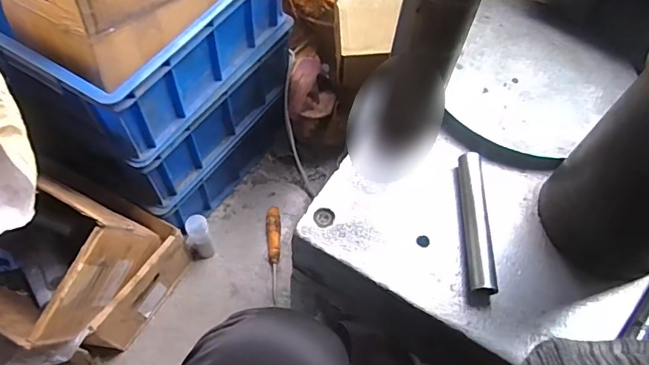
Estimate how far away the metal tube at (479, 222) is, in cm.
46.2
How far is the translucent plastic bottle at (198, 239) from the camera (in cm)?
86.8
